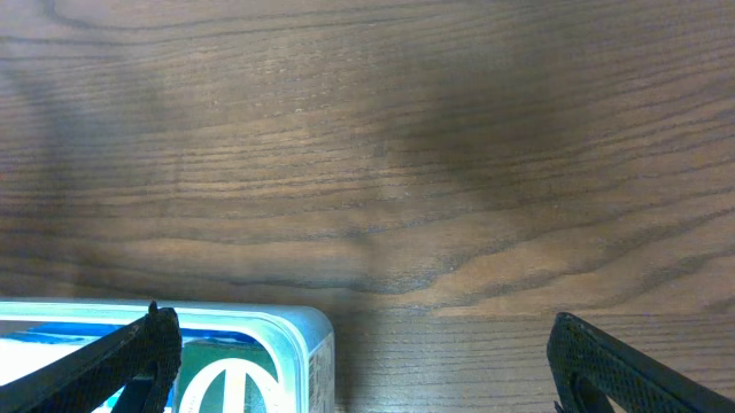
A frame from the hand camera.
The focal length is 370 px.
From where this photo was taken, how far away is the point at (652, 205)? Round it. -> 21 centimetres
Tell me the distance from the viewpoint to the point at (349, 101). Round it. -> 25 centimetres
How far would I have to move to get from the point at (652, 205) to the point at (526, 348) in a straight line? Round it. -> 11 centimetres
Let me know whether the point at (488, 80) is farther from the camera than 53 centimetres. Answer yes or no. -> No
